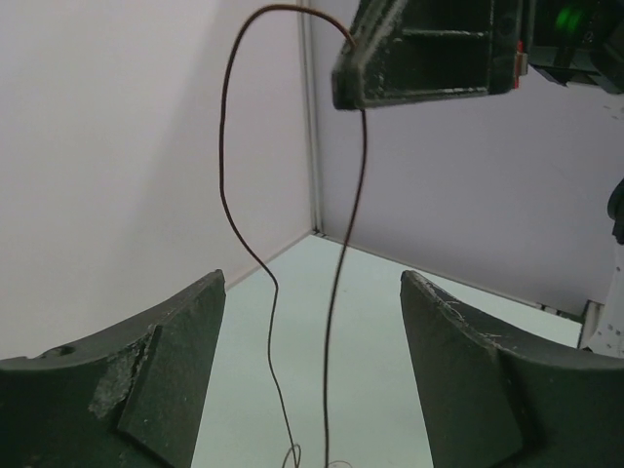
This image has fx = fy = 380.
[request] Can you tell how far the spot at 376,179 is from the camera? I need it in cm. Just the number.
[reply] 100.8
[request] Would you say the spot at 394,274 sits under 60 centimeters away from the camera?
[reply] nope
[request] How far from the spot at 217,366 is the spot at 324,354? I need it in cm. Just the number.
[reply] 20.5
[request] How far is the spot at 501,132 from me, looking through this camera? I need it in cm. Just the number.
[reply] 77.6
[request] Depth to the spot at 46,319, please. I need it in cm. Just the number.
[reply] 63.8
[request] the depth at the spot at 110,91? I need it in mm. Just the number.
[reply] 627
